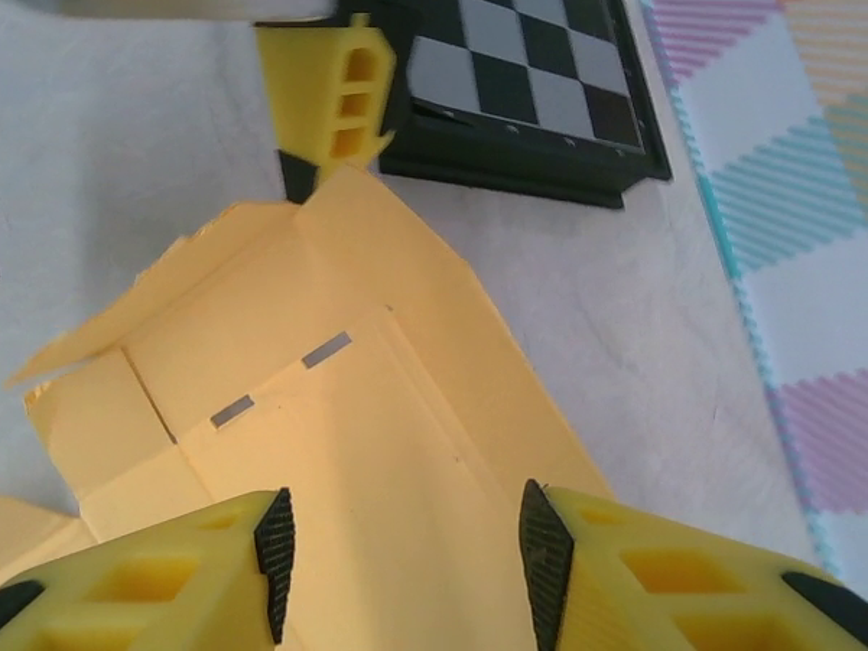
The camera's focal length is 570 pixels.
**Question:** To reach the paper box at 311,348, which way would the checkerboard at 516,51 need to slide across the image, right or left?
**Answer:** left

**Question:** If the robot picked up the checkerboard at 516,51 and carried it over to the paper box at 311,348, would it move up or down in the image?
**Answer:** down

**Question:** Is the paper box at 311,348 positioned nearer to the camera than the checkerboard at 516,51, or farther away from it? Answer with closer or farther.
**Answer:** closer

